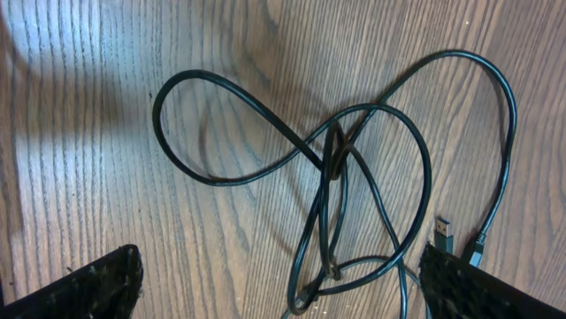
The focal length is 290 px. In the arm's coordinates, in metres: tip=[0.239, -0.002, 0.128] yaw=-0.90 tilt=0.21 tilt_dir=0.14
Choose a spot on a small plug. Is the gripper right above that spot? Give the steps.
Small plug: pixel (443, 227)
Going straight down, the gripper lands at: (263, 155)
Error right in the image ≈ 0.159 m
Error up in the image ≈ -0.068 m
Image right, in the arm's axes = (cos(yaw), sin(yaw)) = (cos(-0.90), sin(-0.90)) = (0.622, -0.783)
Image up, in the arm's axes = (-sin(yaw), cos(yaw)) = (0.783, 0.622)
Move = error right * image right + error up * image up = 0.159 * (0.622, -0.783) + (-0.068) * (0.783, 0.622) = (0.046, -0.167) m
New position = tip + move = (0.239, -0.002) + (0.046, -0.167) = (0.285, -0.169) m
Length of the move = sqrt(0.046^2 + (-0.167)^2) = 0.173 m
Lined up (within 0.02 m)? 0.173 >= 0.02, so no
